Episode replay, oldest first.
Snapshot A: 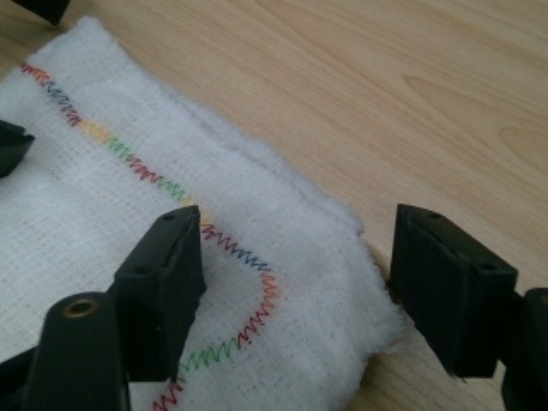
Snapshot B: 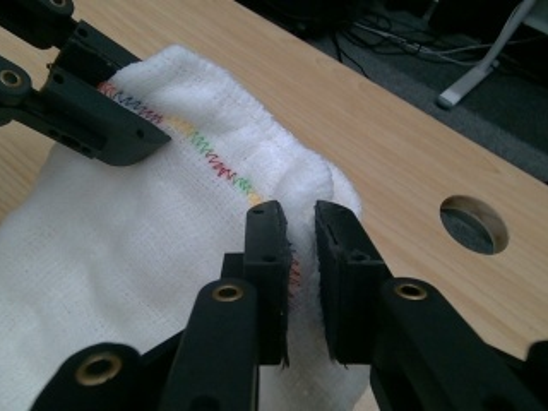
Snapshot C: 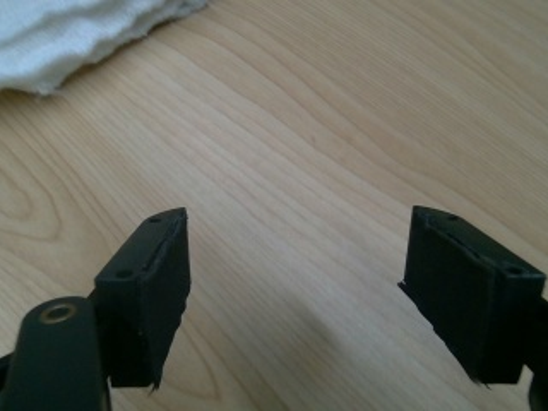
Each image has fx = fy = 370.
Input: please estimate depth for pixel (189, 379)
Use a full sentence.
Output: From the lens, pixel (189, 379) is about 11.5 cm away.
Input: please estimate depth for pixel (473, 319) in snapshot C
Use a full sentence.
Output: Relative to the camera, pixel (473, 319) in snapshot C sits at a depth of 7.3 cm.
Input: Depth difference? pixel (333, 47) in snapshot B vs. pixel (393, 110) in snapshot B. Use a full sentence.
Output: The extra depth of pixel (333, 47) in snapshot B over pixel (393, 110) in snapshot B is 125.7 cm.
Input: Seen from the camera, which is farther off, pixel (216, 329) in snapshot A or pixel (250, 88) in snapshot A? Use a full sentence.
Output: For pixel (216, 329) in snapshot A versus pixel (250, 88) in snapshot A, the deeper object is pixel (250, 88) in snapshot A.
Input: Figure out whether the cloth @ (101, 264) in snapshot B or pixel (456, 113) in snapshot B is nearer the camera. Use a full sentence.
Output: Checking pixel (456, 113) in snapshot B against the cloth @ (101, 264) in snapshot B, the one with less depth is the cloth @ (101, 264) in snapshot B.
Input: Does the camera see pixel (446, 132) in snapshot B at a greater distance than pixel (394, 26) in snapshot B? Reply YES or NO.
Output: NO.
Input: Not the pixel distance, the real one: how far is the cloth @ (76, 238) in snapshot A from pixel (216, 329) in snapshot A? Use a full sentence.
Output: Between the cloth @ (76, 238) in snapshot A and pixel (216, 329) in snapshot A, the distance is 4.2 cm.
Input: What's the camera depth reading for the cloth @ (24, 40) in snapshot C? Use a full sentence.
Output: The cloth @ (24, 40) in snapshot C has a depth from the camera of 15.0 cm.
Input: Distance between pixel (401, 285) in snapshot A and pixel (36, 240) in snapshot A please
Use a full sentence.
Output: The straight-line distance between pixel (401, 285) in snapshot A and pixel (36, 240) in snapshot A is 9.0 cm.
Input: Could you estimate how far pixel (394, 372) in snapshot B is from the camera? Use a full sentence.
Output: The depth at pixel (394, 372) in snapshot B is 6.8 cm.
